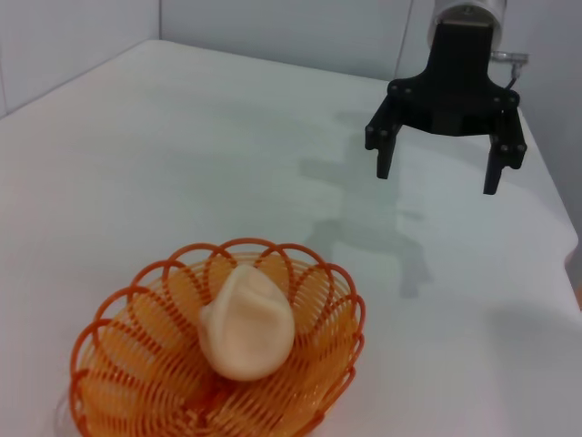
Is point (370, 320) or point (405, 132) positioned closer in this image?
point (370, 320)

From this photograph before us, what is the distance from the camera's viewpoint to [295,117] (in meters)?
0.698

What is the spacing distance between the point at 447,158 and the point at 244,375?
0.439 meters

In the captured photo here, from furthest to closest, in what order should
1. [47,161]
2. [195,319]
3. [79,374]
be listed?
[47,161]
[195,319]
[79,374]

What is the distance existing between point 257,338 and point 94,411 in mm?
92

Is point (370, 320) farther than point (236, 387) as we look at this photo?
Yes

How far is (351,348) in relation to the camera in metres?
0.298

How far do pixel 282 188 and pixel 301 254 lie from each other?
12.7cm

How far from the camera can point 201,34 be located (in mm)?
908

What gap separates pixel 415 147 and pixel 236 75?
298mm

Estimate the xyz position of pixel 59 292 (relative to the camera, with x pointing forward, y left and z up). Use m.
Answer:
(0.374, 0.151, -0.048)

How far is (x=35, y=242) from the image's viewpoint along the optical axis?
1.366 ft

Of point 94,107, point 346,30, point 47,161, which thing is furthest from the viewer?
point 346,30

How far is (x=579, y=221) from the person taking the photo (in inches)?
36.83

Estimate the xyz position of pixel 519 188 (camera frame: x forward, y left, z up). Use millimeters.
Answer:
(604, -254, 36)

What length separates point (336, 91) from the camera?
80.6 cm

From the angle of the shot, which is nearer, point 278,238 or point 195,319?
point 195,319

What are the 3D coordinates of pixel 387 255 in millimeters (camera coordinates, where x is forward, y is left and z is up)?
(461, -86, -29)

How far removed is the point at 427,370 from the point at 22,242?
11.90 inches

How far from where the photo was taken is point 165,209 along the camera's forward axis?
477 mm

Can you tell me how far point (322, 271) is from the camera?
36.0 centimetres

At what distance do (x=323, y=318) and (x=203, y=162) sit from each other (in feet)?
0.884

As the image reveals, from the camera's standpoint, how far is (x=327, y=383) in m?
0.284
